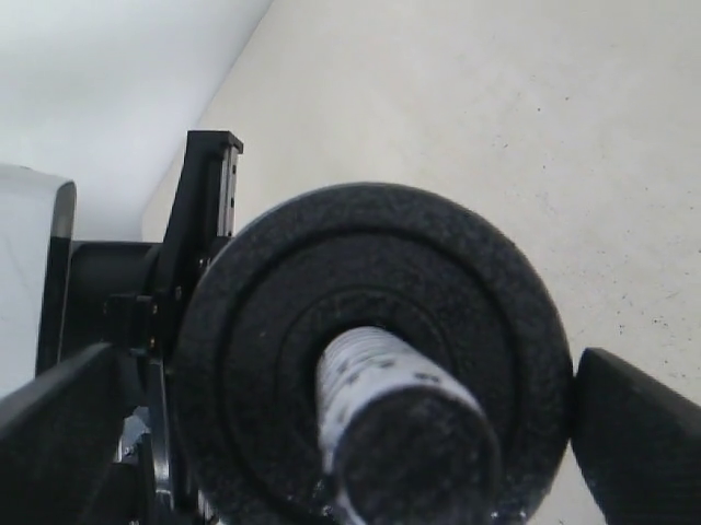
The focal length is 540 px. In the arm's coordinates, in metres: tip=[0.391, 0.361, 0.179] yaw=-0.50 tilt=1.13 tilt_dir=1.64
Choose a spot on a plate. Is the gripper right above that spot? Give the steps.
Plate: at (263, 327)
Spot straight below the gripper: (346, 384)
Error right in the image ≈ -0.003 m
Error up in the image ≈ 0.009 m
Image right, in the arm's axes = (cos(yaw), sin(yaw)) = (cos(-0.50), sin(-0.50)) = (0.878, -0.479)
Image up, in the arm's axes = (-sin(yaw), cos(yaw)) = (0.479, 0.878)
Move = error right × image right + error up × image up = -0.003 × (0.878, -0.479) + 0.009 × (0.479, 0.878) = (0.002, 0.009) m
Target = tip + move = (0.391, 0.361) + (0.002, 0.009) = (0.393, 0.370) m
Length of the move = √(0.002² + 0.009²) = 0.009 m
Lined up (within 0.02 m)? 0.009 < 0.02, so yes
